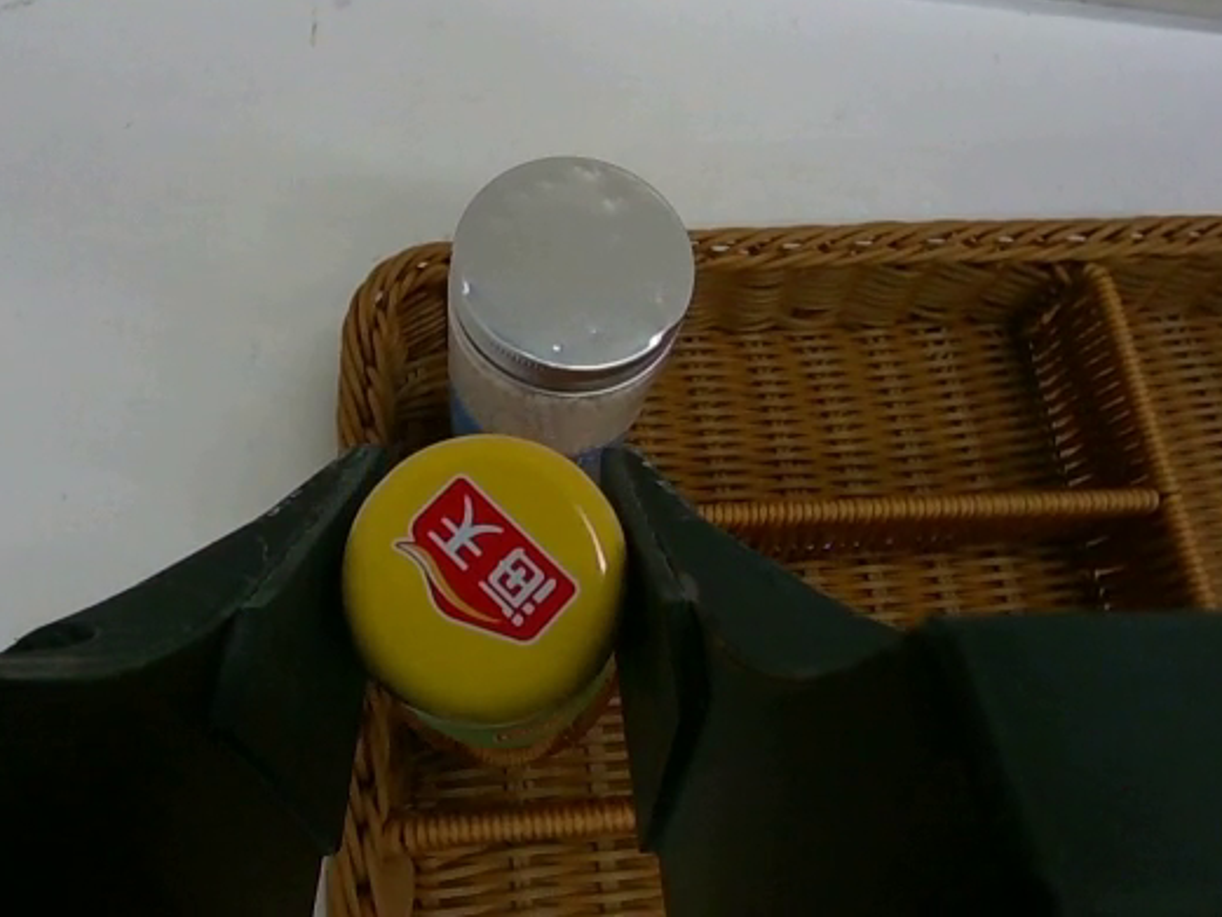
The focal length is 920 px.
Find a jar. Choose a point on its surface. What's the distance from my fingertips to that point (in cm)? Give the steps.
Where the fingertips would meet: at (492, 469), depth ≈ 14.9 cm
Jar: at (573, 266), depth ≈ 21.1 cm
Ahead = object depth - fingertip depth = 21.1 - 14.9 = 6.2 cm
Right of the fingertips ≈ 1.7 cm
Down from the fingertips ≈ -4.0 cm
Straight-line distance = sqrt(ahead^2 + right^2 + down^2) = sqrt(6.2^2 + 1.7^2 + (-4.0)^2) = 7.6 cm
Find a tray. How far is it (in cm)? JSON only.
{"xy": [1016, 413], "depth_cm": 36.6}
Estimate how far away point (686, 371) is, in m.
0.37
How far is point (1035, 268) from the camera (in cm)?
34.2
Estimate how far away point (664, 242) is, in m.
0.22
